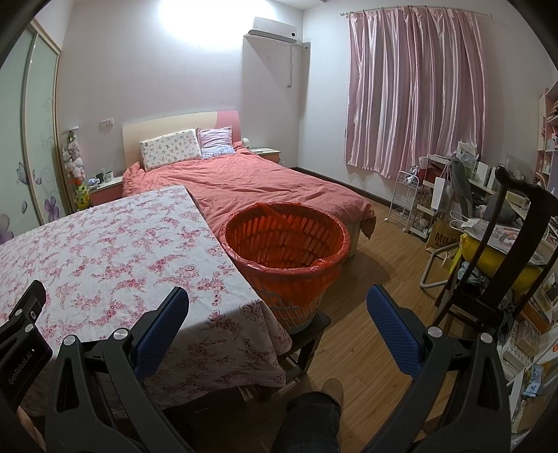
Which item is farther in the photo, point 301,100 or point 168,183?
point 301,100

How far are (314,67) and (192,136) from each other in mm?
2130

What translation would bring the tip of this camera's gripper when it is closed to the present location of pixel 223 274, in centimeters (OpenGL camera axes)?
(-8.6, -3.4, -18.2)

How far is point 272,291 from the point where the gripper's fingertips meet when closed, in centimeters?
23.7

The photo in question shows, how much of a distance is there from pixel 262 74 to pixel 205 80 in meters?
0.844

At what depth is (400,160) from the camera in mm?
2096

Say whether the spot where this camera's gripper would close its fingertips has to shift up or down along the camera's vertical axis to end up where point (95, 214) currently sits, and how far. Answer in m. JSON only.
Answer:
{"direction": "up", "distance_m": 0.075}

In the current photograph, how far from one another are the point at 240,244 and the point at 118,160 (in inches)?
93.07

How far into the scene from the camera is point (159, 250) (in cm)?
35.3

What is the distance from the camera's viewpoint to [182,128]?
2.143 meters

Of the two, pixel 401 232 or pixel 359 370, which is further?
pixel 401 232

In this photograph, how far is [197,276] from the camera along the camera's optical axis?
11.92 inches

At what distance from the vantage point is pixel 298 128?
3236 mm

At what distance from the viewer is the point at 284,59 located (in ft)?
8.333

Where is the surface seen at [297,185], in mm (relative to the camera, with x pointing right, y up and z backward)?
(121, 286, -1463)

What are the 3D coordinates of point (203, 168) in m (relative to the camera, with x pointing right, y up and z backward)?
(-0.725, 0.563, -1.916)

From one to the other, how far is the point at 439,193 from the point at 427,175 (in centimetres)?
24.9

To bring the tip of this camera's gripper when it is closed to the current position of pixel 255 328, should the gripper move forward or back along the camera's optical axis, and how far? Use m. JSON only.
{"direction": "forward", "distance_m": 0.145}

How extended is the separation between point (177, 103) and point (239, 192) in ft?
5.607

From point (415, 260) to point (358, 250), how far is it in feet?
1.697

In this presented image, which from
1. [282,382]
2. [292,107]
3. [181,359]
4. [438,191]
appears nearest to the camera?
[181,359]

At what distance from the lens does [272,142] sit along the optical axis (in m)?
3.077

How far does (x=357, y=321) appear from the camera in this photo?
40.48 inches

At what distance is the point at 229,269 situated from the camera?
1.055 feet

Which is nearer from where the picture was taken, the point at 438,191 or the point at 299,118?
the point at 438,191

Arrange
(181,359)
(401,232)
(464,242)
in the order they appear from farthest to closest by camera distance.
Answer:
(401,232)
(464,242)
(181,359)

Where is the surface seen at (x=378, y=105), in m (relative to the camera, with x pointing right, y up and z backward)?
(1.185, 1.473, -2.091)
